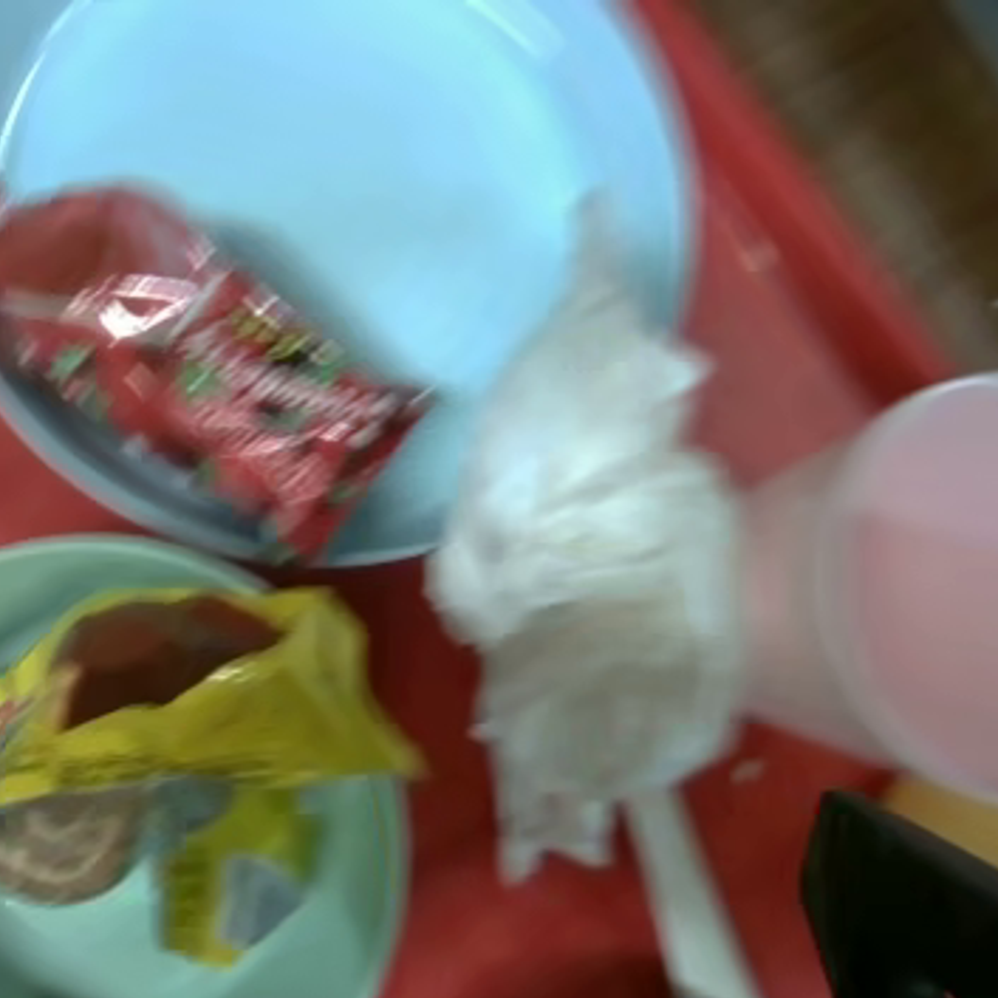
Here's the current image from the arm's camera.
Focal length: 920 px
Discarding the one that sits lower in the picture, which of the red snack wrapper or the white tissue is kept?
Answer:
The red snack wrapper.
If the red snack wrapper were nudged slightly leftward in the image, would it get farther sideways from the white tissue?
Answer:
Yes.
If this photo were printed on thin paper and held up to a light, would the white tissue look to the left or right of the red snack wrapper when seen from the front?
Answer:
Right.
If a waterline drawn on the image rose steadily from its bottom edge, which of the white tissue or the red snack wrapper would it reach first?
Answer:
The white tissue.
